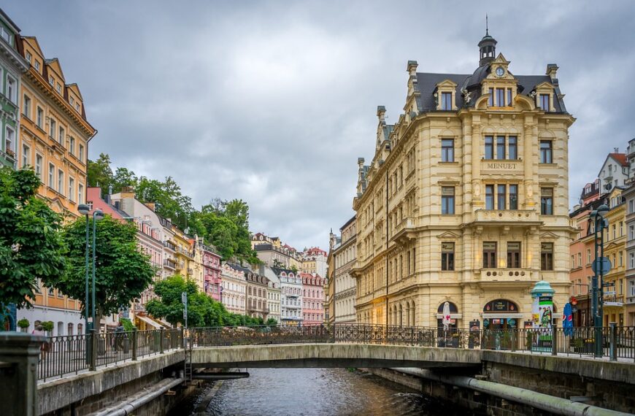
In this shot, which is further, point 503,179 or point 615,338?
point 503,179

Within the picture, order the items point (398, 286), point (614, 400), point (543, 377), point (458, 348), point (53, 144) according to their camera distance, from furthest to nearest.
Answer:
point (398, 286)
point (53, 144)
point (458, 348)
point (543, 377)
point (614, 400)

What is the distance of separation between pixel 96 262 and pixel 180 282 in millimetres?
33177

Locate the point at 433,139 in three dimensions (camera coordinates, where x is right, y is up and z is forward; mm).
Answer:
(7616, 4541, 51000)

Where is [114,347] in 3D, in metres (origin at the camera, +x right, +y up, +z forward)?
(-6.28, -4.32, 23.94)

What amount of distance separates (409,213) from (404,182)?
3.13 meters

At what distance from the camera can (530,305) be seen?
49594 millimetres

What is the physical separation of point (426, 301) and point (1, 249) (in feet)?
109

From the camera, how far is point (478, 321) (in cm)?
4622

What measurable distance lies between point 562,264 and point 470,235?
649cm

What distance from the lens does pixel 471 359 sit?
3512cm

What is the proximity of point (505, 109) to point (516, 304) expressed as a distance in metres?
12.7

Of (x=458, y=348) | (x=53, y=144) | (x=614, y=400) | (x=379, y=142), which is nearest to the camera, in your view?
(x=614, y=400)

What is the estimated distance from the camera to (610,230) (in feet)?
239

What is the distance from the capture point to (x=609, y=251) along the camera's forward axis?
236 ft

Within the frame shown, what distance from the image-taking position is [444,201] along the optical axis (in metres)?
51.2

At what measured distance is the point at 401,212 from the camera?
196 feet

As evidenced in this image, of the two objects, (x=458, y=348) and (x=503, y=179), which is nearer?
(x=458, y=348)

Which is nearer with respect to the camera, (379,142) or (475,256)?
(475,256)

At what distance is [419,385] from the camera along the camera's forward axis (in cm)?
4547

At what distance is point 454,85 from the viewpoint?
5212 cm

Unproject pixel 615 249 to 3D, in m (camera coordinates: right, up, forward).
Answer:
(27.04, -3.74, 70.25)

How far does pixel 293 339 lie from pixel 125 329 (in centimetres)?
1830
